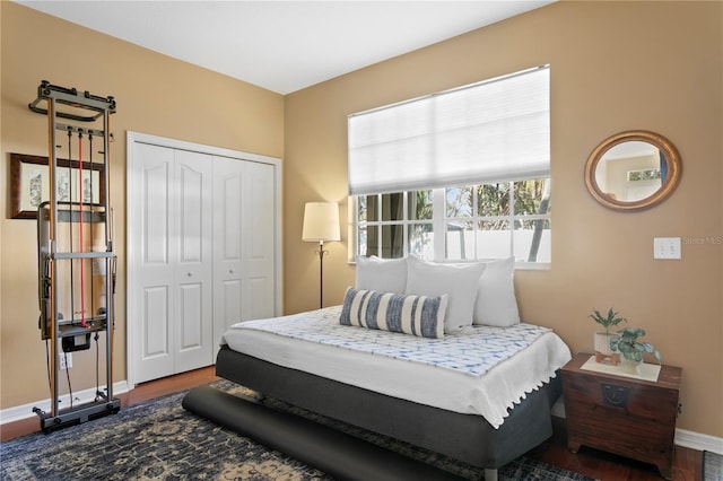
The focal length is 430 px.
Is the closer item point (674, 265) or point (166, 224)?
point (674, 265)

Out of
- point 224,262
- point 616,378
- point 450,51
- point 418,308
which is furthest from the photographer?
point 224,262

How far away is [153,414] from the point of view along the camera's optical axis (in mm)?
2881

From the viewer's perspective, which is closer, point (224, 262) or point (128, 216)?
point (128, 216)

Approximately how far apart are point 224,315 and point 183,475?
7.04ft

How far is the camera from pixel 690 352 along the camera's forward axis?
94.6 inches

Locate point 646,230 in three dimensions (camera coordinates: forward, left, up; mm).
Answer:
(2529, -1662, 56)

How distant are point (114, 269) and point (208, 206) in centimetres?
117

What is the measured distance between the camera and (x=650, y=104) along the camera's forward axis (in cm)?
252

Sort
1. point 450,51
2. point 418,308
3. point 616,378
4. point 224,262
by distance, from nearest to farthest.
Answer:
point 616,378, point 418,308, point 450,51, point 224,262

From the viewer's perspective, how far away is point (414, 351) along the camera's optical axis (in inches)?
88.7

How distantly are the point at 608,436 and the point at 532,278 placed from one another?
3.50 ft

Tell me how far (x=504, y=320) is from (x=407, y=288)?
671 mm

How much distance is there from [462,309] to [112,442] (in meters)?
2.20

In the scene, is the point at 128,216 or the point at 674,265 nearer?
the point at 674,265

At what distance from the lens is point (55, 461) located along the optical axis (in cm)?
228

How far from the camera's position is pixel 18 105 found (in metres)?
2.94

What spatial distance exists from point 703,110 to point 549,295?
1344mm

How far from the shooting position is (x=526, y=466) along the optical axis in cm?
219

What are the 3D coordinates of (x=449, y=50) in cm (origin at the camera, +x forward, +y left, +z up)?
(341, -69, 149)

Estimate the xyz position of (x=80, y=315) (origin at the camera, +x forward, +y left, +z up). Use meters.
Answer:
(3.10, 2.00, -0.54)

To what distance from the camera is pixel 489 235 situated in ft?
10.7

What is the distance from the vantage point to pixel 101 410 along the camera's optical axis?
284 cm
